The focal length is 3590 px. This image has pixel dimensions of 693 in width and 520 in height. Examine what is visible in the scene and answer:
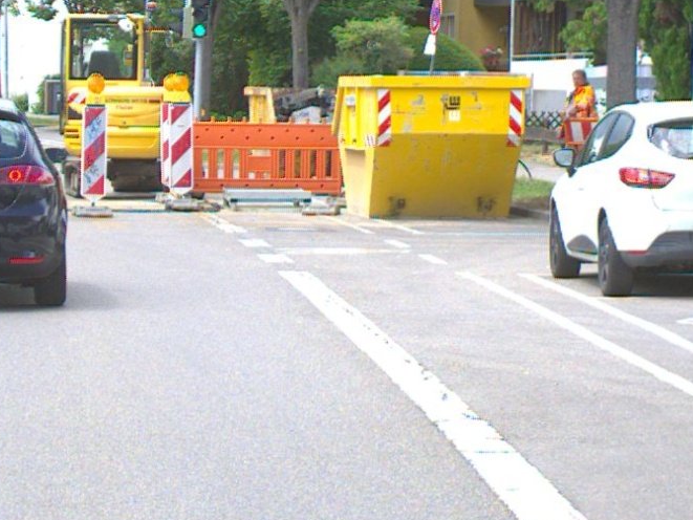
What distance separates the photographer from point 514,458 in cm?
1497

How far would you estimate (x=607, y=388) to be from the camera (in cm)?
1877

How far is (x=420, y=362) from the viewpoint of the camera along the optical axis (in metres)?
20.1

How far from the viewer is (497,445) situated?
1552cm

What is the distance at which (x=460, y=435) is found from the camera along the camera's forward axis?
16.0 m
